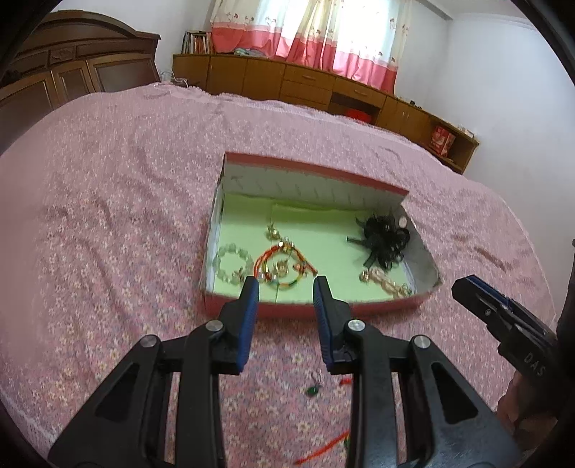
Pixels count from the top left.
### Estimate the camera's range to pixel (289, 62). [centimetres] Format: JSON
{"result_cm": 170.1}

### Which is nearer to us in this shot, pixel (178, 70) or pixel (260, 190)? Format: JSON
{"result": "pixel (260, 190)"}

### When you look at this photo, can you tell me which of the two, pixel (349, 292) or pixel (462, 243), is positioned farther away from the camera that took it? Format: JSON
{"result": "pixel (462, 243)"}

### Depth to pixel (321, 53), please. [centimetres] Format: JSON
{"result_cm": 180.1}

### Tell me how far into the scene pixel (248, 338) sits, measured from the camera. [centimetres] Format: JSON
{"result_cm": 8.0}

